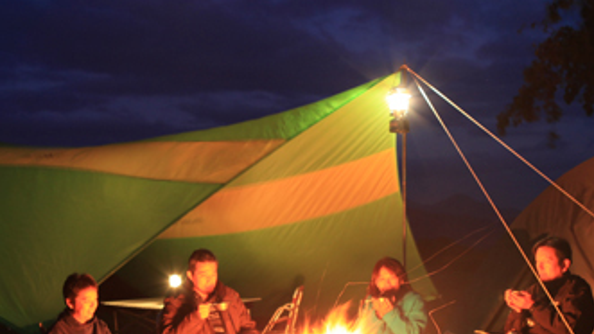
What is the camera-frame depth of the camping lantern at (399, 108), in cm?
590.2
